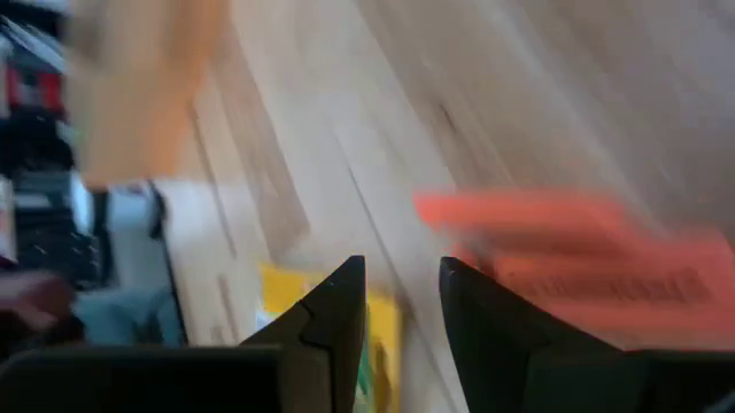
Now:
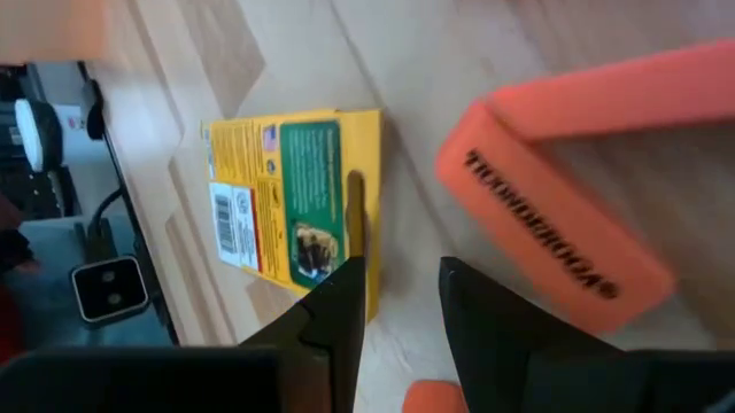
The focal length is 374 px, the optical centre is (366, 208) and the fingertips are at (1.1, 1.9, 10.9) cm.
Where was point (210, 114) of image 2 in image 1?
[260, 252]
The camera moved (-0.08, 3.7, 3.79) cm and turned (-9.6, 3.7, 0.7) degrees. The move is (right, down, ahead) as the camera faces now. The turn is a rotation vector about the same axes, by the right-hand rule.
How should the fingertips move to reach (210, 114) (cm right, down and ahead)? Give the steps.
Same point in image 1: (260, 252)
Lens distortion: small
Corrected for the turn = (260, 252) rotated by (9.6, -3.7, -0.7) degrees = (234, 191)
Disparity in y = 191 - 114 = 77 px
Pixels from centre = 191 - 208 = -17 px
Depth = (focal length * move down - pixels from centre * move ahead) / disparity = (374 * 3.7 - (-17) * 3.79) / 77 = (1383.8 - (-64.43)) / 77 = 1448.23 / 77 = 18.8 cm
Right of the camera = (x - centre x) * depth / focal length = (210 - 366) * 18.8 / 374 = -7.8 cm
Down from the camera = (y - centre y) * depth / focal length = (114 - 208) * 18.8 / 374 = -4.7 cm
Offset = (right, down, depth) - fingertips = (-7.8, -4.7, 18.8) - (1.1, 1.9, 10.9) = (-8.9, -6.6, 7.9) cm
Between the fingers? no
